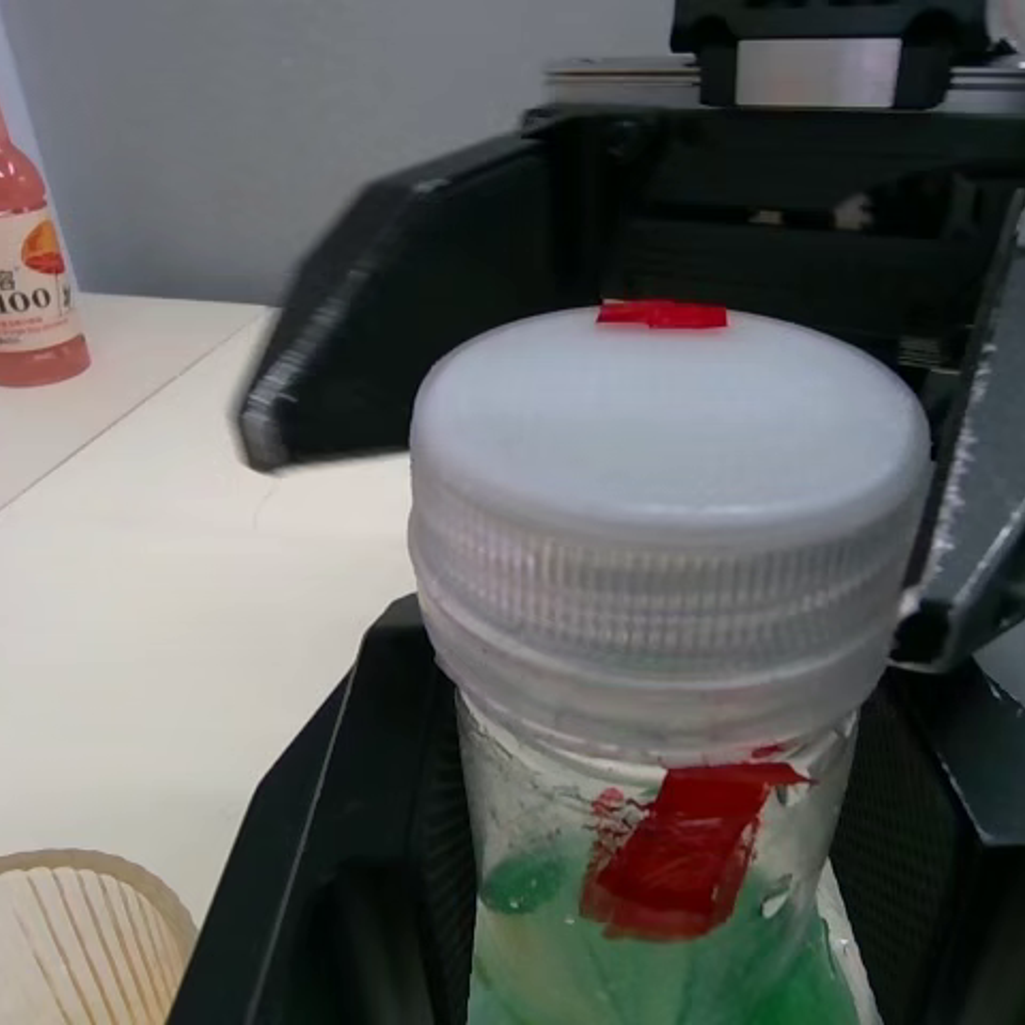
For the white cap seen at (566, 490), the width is 3 centimeters.
